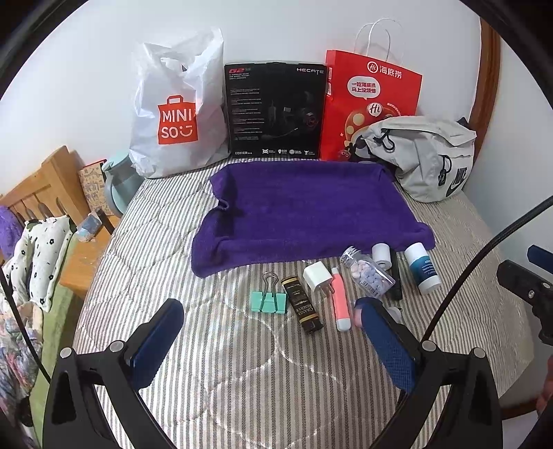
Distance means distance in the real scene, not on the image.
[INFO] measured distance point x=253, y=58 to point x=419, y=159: 453mm
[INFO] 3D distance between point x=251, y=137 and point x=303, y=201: 209mm
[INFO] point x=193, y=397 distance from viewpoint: 177mm
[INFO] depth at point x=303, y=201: 375mm
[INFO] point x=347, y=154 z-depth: 449mm
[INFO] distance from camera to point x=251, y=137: 446mm
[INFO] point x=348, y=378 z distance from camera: 192mm
